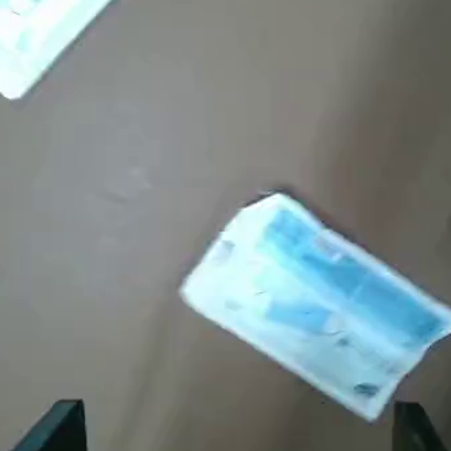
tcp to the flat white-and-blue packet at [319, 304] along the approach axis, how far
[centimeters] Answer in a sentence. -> The approach-axis offset between the TCP and the flat white-and-blue packet at [319, 304] is 34.9 cm.
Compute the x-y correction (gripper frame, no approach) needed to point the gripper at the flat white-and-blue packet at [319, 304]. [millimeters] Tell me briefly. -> You'd move 50 mm right and 58 mm down.
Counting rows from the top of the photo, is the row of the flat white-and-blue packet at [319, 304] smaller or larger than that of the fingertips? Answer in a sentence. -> The row number is smaller for the flat white-and-blue packet at [319, 304].
